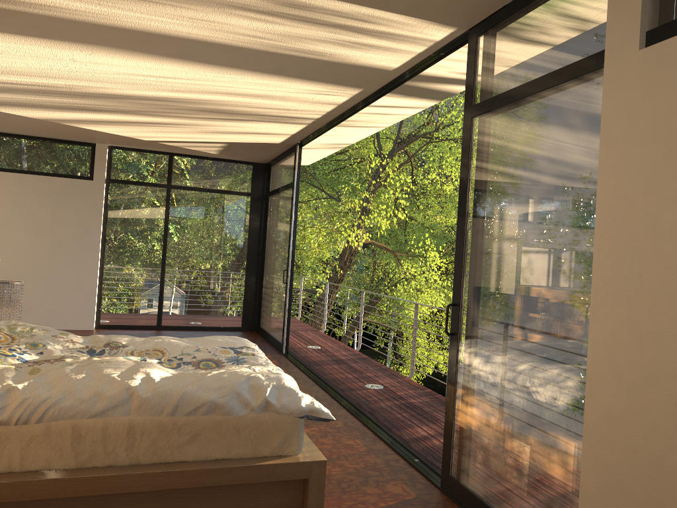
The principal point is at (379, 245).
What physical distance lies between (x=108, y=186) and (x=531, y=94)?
686 centimetres

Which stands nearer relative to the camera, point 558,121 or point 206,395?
point 558,121

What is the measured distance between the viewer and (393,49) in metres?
3.43

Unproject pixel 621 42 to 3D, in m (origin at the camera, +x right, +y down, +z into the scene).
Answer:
(0.86, -0.72, 2.06)

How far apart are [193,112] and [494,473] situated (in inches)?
141

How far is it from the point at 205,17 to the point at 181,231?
5975mm

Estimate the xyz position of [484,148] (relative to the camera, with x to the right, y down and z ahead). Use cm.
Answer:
(53, -49, 295)

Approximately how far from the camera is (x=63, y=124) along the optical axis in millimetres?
4778

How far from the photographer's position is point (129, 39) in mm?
2899

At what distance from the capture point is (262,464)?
2.59 metres

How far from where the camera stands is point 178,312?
825cm

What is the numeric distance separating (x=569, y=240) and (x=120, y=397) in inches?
78.5

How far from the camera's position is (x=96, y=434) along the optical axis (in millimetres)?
2428

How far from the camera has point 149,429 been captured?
250 cm

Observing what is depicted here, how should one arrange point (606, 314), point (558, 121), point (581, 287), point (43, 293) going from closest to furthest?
1. point (606, 314)
2. point (581, 287)
3. point (558, 121)
4. point (43, 293)

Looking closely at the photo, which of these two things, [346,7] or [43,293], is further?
[43,293]

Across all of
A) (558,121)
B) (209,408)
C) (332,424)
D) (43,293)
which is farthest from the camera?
(43,293)

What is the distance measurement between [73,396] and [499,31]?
8.43 feet

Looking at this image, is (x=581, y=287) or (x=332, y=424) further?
(x=332, y=424)

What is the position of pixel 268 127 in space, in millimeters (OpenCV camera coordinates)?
(-1075, -1146, 5682)

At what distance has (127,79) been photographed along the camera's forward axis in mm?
3604

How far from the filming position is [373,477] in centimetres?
324

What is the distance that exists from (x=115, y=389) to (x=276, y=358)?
4.08 m
